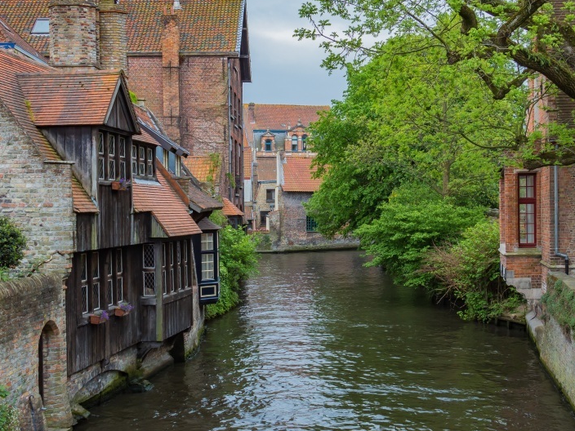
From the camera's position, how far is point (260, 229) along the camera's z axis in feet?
214

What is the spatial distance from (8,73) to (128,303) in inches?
217

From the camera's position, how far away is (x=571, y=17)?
14550mm

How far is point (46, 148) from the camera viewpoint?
46.7ft

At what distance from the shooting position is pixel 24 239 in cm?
1358

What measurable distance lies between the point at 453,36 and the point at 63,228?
9.36 m

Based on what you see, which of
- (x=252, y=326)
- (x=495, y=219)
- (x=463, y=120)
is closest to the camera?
(x=463, y=120)

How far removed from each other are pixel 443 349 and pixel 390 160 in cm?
1651

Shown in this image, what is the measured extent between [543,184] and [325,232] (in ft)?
84.8

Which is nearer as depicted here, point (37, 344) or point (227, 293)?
point (37, 344)

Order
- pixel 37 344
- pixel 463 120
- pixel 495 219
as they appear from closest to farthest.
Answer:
pixel 37 344 < pixel 463 120 < pixel 495 219

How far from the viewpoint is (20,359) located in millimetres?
12070

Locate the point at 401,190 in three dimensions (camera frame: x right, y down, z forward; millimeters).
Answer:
(5413, -1187, 36592)

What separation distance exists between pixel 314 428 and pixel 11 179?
7.51 metres

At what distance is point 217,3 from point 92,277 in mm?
26725

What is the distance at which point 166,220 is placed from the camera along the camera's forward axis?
17.8 m

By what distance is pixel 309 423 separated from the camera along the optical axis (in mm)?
15413

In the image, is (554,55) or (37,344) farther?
(554,55)

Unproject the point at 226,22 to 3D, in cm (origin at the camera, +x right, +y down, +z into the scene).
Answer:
(-303, -961, 3772)

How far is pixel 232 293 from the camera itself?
1173 inches

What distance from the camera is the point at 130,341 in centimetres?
1682

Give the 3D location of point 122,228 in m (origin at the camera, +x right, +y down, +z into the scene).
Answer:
(-3.47, 0.28, 15.87)
